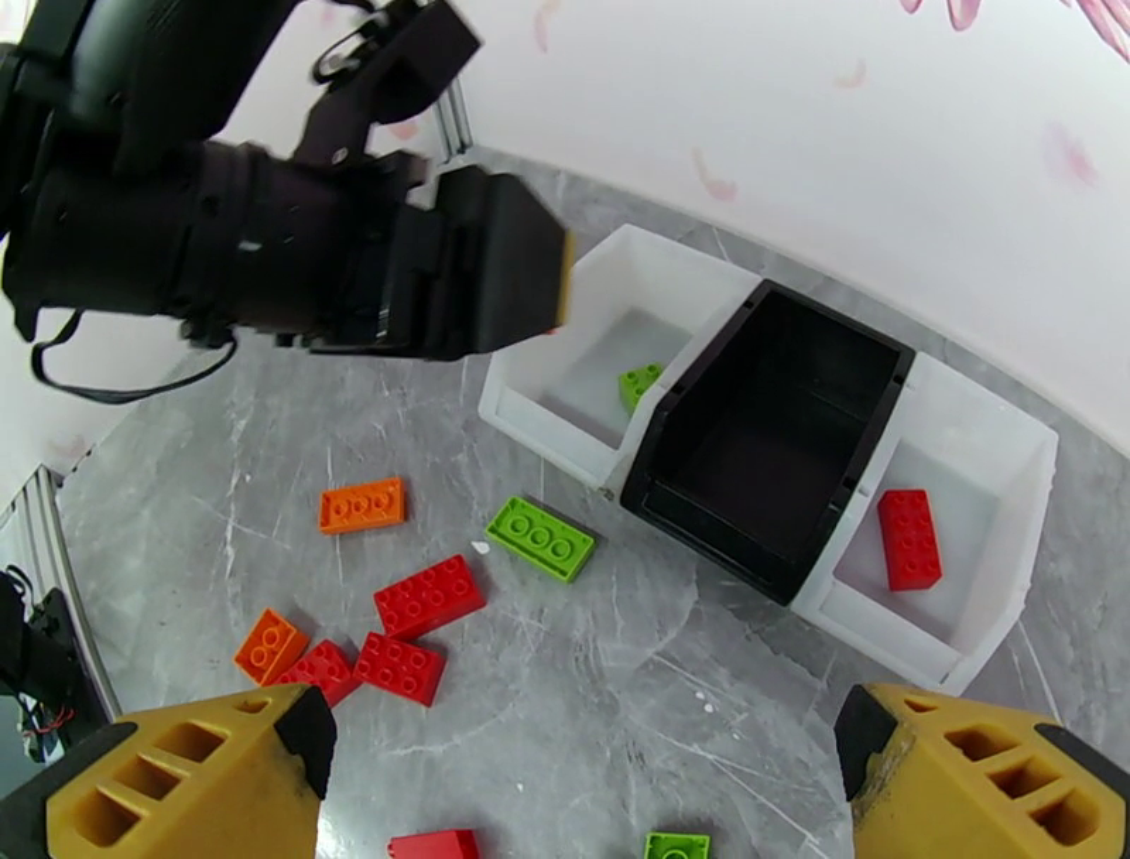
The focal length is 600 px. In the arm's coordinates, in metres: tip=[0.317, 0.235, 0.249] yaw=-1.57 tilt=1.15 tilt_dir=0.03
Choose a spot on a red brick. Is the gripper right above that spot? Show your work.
Red brick: pixel (908, 538)
Going straight down, the gripper lands at: (622, 794)
Offset right in the picture ≈ 0.186 m
Offset up in the picture ≈ 0.130 m
Picture right, in the arm's axes = (cos(yaw), sin(yaw)) = (cos(-1.57), sin(-1.57)) = (0.001, -1.000)
Picture up, in the arm's axes = (-sin(yaw), cos(yaw)) = (1.000, 0.001)
Move = offset right × picture right + offset up × picture up = 0.186 × (0.001, -1.000) + 0.130 × (1.000, 0.001) = (0.130, -0.186) m
New position = tip + move = (0.317, 0.235) + (0.130, -0.186) = (0.447, 0.049) m
Length of the move = √(0.130² + (-0.186)²) = 0.227 m
Lined up (within 0.02 m)? 0.227 ≥ 0.02, so no
